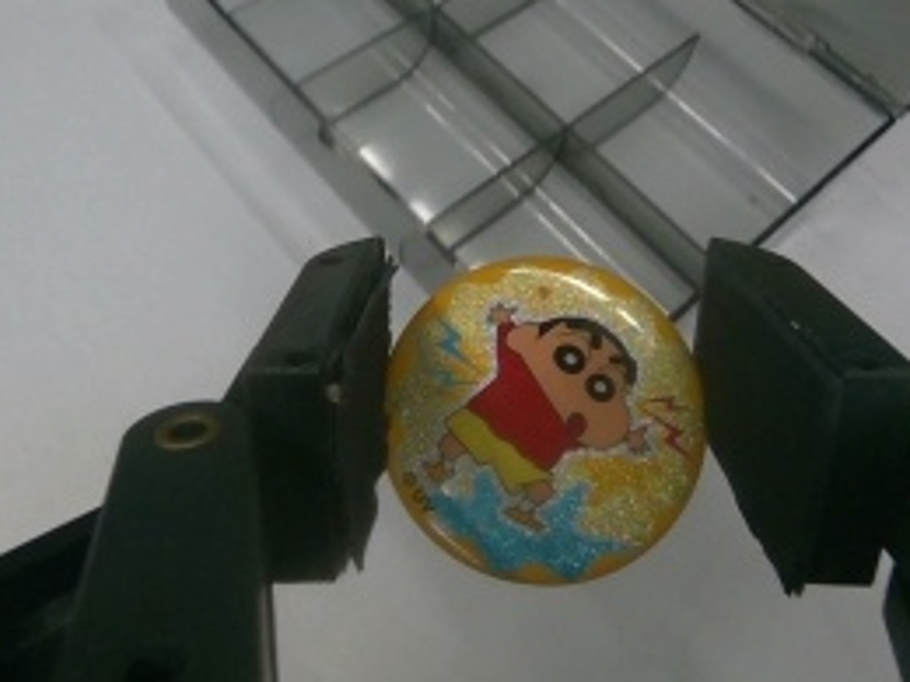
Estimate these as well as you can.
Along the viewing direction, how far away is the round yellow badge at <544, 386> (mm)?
Depth: 86 millimeters.
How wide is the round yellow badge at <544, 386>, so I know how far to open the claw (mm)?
Around 35 millimeters across.
